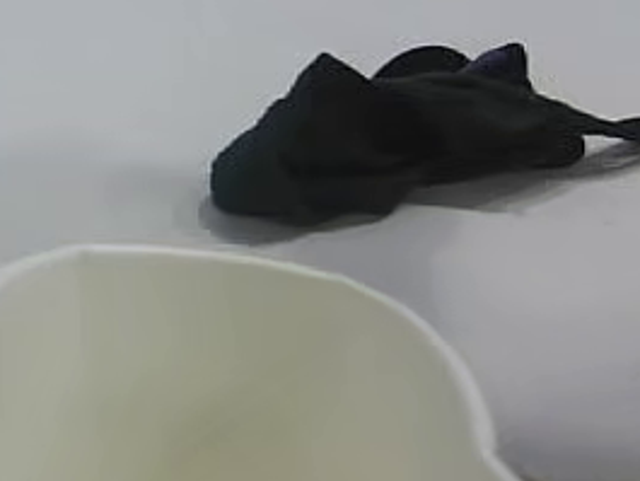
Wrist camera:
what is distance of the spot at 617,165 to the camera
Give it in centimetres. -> about 47.4 cm
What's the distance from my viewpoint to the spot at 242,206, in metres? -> about 0.428 m
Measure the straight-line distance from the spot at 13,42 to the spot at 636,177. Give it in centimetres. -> about 27.4 cm
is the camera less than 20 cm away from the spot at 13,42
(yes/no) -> no
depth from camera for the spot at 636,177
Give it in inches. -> about 18.4 in
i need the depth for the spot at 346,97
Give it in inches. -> about 16.7 in
